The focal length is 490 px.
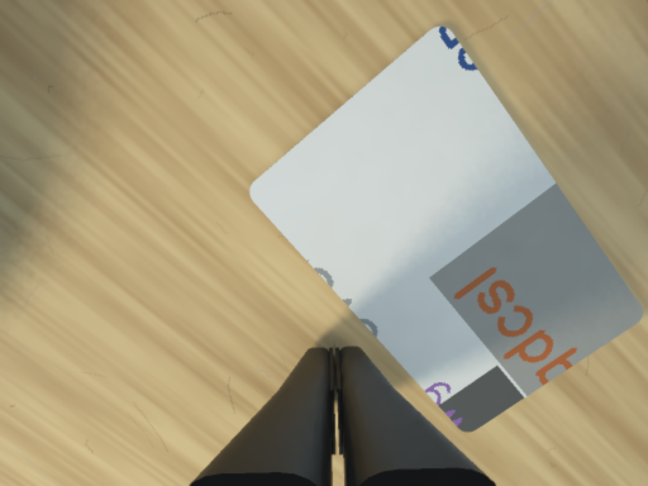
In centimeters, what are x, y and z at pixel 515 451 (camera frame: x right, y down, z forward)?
(5.2, 5.6, 13.2)

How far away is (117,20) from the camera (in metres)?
0.097

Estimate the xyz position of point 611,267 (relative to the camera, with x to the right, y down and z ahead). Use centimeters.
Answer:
(6.8, 0.6, 11.5)

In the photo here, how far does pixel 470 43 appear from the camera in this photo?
0.100 metres

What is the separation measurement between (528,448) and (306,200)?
9.0cm

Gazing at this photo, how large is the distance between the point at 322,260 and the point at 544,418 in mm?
74

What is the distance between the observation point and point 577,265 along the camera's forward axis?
11.5cm

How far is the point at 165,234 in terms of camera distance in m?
0.111

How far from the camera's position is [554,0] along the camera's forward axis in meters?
0.098

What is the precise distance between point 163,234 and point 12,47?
48mm

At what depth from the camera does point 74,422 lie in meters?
0.126

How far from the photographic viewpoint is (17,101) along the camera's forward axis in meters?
0.102

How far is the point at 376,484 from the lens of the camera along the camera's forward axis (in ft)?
0.204

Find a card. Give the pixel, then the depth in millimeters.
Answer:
(448,234), 112 millimeters
